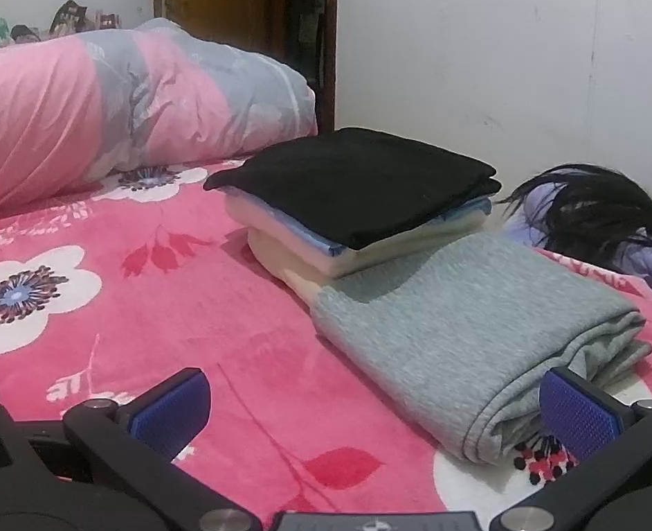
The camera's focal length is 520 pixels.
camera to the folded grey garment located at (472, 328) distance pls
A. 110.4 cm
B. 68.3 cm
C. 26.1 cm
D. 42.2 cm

D. 42.2 cm

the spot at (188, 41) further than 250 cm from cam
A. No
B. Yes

A. No

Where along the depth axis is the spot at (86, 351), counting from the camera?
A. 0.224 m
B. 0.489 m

B. 0.489 m

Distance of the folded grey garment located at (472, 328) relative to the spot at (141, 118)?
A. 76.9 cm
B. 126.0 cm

A. 76.9 cm

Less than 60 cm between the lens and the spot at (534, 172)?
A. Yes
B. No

B. No

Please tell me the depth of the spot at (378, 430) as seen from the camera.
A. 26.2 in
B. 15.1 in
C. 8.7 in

B. 15.1 in

